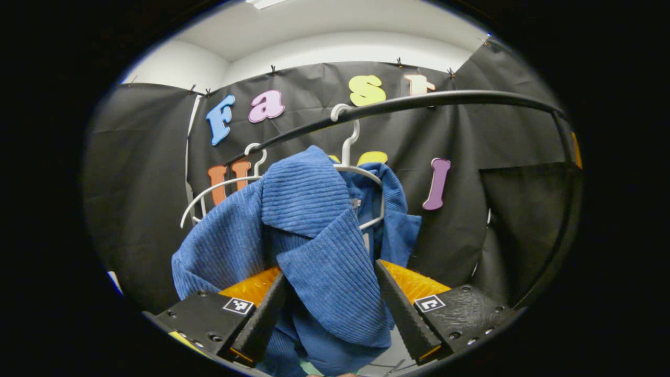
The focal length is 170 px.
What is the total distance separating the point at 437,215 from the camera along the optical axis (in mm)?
684

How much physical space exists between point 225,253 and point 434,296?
0.14 meters

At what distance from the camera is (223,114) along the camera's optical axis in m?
0.70

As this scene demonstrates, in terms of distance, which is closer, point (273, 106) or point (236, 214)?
point (236, 214)

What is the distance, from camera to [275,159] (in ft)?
2.36

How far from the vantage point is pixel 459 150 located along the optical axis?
661mm

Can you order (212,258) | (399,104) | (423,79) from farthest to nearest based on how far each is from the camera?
(423,79), (399,104), (212,258)

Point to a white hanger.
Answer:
(346, 155)

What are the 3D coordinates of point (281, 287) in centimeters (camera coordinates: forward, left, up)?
(9.8, 3.8, -7.8)

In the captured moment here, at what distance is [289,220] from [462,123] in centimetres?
102.4

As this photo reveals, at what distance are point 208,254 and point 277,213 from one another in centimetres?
6.9

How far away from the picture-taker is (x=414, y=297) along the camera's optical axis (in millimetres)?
73

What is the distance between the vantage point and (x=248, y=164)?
0.73 metres

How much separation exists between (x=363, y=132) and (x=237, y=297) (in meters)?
0.74

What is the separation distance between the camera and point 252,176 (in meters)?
0.74

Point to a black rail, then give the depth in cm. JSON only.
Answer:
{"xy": [445, 98], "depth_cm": 10.7}

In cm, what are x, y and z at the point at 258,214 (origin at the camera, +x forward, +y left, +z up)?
(11.2, 5.5, -1.8)

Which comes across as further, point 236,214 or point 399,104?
point 399,104

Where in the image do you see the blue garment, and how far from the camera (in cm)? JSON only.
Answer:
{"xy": [309, 230], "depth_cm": 10.9}

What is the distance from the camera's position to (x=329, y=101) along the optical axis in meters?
0.68
